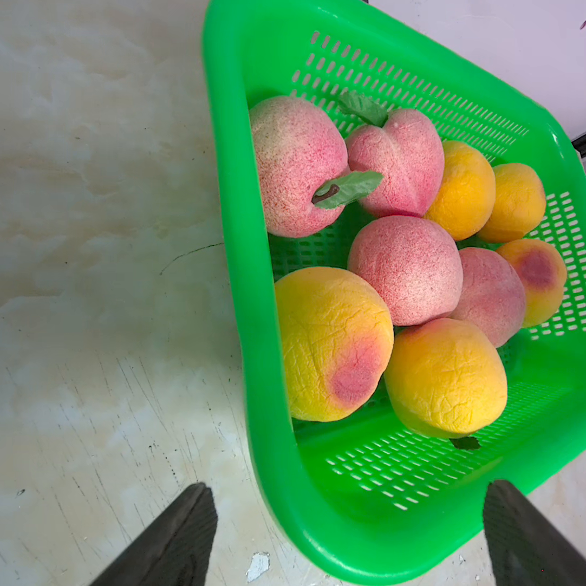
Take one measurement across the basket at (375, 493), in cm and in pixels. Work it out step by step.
True size: about 26.6 cm
Opposite edges: (397, 21), (460, 545)
Size in pixels = sqrt((460 - 397)^2 + (545 - 21)^2) = 528 px
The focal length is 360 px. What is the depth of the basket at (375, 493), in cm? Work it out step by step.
Depth = focal length * true size / size in pixels = 360 * 26.6 / 528 = 18.1 cm
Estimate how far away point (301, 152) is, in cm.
18.8
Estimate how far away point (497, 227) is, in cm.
33.9
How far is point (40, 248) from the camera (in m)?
0.171
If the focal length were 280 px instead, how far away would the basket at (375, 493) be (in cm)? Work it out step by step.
Depth = focal length * true size / size in pixels = 280 * 26.6 / 528 = 14.1 cm
